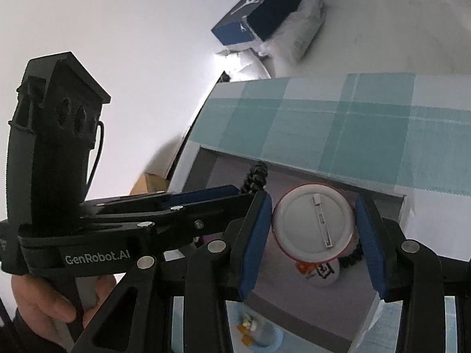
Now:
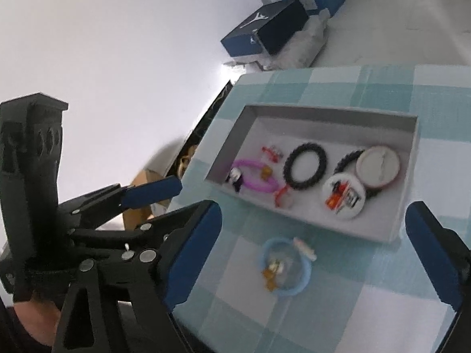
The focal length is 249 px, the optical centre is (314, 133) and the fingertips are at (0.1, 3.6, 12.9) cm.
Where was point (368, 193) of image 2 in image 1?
[344, 262]
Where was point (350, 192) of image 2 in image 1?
[321, 264]
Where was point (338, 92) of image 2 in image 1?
[317, 114]
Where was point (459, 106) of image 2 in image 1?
[470, 141]
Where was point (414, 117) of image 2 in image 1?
[401, 194]
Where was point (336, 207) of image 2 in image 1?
[307, 273]
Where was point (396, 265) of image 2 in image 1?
[374, 339]
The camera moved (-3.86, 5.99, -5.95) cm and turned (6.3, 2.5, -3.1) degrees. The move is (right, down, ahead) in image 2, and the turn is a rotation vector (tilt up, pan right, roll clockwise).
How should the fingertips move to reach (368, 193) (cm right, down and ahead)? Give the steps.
In image 1: (344, 262)
Lens distortion: too large to triangulate
Depth ≈ 21.4 cm
Right of the camera ≈ 4.8 cm
Down from the camera ≈ 5.3 cm
Offset = (right, down, depth) − fingertips = (4.8, 5.3, 21.4) − (0.1, 3.6, 12.9) = (4.7, 1.7, 8.5) cm
Would the fingertips close on that exact spot? no
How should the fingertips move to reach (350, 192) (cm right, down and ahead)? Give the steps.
In image 1: (321, 264)
Lens distortion: too large to triangulate
Depth ≈ 21.3 cm
Right of the camera ≈ 3.1 cm
Down from the camera ≈ 5.2 cm
Offset = (right, down, depth) − fingertips = (3.1, 5.2, 21.3) − (0.1, 3.6, 12.9) = (3.0, 1.6, 8.4) cm
Would the fingertips close on that exact spot? no
